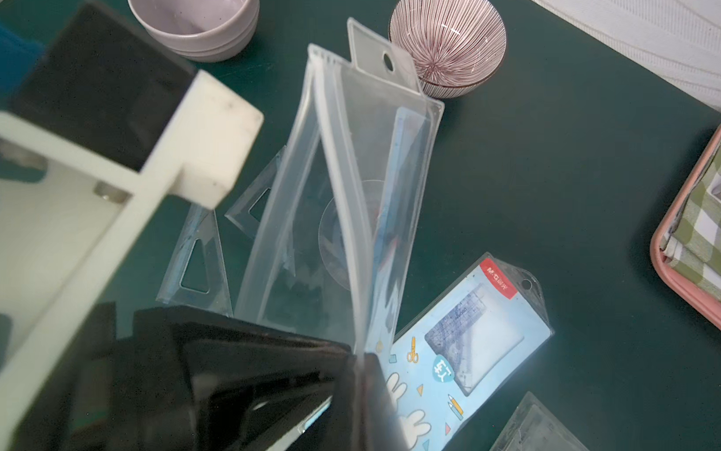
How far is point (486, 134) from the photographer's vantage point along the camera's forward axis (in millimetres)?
320

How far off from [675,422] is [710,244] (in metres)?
0.159

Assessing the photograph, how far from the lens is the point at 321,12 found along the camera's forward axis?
33.7cm

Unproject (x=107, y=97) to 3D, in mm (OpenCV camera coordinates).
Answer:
(-57, -27, 64)

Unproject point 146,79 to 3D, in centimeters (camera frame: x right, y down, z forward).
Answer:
(-5.1, -3.2, 6.8)

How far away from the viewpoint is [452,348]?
26.9 centimetres

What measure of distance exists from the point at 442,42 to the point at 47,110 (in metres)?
0.342

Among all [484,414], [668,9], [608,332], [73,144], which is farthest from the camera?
[668,9]

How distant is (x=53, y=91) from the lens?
59mm

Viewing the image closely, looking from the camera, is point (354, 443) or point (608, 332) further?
point (608, 332)

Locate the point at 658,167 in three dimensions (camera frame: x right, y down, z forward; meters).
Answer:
(0.325, -0.060, 0.325)

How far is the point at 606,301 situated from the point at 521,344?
0.321 ft

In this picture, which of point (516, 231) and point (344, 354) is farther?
point (516, 231)

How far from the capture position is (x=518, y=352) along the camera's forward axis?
0.895 ft

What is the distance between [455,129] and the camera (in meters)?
0.319

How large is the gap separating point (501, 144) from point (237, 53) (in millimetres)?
294

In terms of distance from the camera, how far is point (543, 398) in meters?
0.272

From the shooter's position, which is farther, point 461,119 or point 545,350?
point 461,119

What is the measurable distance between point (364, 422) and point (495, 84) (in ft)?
1.183

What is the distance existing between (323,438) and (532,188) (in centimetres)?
31.7

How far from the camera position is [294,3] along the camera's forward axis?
337mm

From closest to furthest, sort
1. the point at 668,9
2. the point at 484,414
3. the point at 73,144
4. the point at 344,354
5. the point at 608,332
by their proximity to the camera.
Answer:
the point at 73,144 → the point at 344,354 → the point at 484,414 → the point at 608,332 → the point at 668,9

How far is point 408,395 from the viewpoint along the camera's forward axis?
259 millimetres
